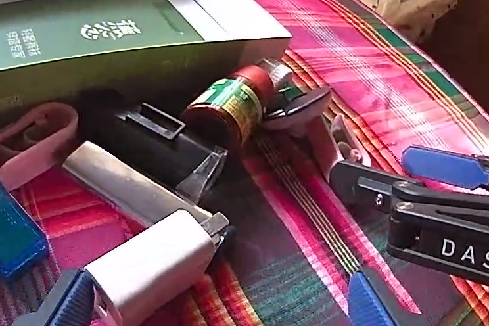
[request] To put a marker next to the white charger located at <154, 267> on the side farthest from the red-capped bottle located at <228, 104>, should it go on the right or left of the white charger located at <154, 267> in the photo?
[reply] Left
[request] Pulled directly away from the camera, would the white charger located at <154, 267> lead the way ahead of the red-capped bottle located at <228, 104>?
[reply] No
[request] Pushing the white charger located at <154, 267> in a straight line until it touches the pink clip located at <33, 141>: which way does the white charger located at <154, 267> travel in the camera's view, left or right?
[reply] Left
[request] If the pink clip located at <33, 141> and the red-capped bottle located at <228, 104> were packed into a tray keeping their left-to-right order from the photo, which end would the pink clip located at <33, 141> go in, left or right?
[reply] Left
